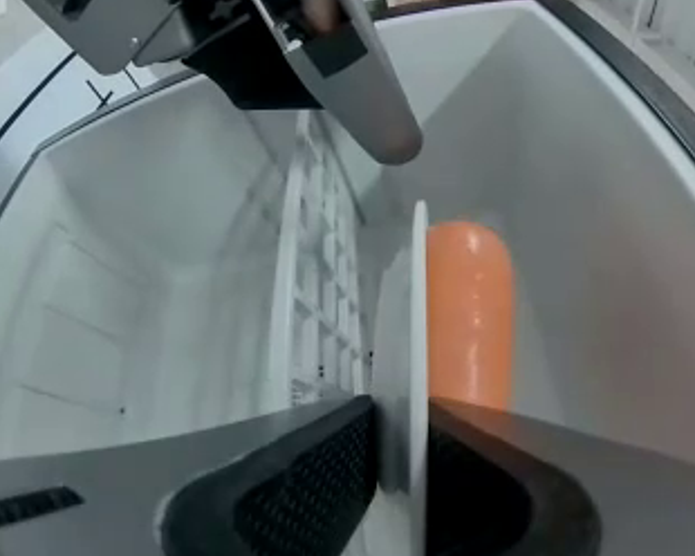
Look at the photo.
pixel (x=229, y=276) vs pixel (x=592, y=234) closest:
pixel (x=592, y=234)
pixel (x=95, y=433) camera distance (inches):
11.0
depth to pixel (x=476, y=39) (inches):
6.7
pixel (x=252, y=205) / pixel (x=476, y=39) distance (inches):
8.5
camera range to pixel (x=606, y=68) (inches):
4.6
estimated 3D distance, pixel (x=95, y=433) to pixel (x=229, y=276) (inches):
8.0
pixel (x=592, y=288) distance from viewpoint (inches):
6.2
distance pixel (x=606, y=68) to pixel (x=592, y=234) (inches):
3.4
